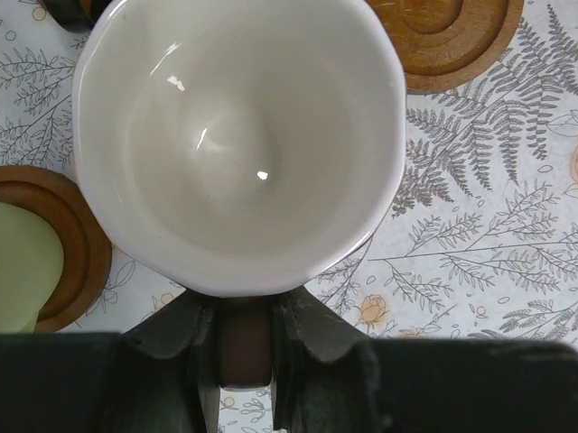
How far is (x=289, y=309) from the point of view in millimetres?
92

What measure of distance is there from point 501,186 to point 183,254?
0.235 meters

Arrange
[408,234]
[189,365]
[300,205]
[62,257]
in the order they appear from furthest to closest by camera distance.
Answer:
[408,234] → [62,257] → [300,205] → [189,365]

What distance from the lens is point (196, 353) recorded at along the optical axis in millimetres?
64

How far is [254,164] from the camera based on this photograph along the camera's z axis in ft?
0.378

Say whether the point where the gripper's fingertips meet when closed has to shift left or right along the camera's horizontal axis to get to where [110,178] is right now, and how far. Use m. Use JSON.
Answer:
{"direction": "left", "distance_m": 0.028}

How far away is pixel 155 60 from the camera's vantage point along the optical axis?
95mm

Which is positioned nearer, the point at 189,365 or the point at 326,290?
the point at 189,365

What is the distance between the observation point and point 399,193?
0.256 m

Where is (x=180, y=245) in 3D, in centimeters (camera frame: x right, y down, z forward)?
(-2.7, 0.7, 9.5)

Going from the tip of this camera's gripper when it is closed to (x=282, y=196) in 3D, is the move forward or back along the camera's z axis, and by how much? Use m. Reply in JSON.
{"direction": "back", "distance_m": 0.036}

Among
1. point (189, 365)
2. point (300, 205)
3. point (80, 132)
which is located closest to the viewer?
point (189, 365)

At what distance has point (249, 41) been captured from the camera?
0.102 meters

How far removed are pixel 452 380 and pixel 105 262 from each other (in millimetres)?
241

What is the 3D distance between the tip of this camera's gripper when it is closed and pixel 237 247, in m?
0.049

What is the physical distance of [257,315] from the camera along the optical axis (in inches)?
4.12

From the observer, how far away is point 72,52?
22.8 centimetres

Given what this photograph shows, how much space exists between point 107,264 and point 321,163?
0.184 m

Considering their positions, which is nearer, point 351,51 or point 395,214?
point 351,51

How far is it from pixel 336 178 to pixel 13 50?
0.775 feet

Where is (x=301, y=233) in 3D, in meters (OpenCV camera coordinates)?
(0.003, 0.004, 0.103)

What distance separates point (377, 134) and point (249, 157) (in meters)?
0.037

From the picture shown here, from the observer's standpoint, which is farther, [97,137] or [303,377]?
[97,137]

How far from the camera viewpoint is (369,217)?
100mm

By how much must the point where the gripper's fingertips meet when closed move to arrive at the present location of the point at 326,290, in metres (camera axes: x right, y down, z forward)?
(0.039, 0.028, 0.111)

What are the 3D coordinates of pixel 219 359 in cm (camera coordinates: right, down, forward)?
(-1.8, 3.7, 9.8)

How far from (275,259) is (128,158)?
4.4 cm
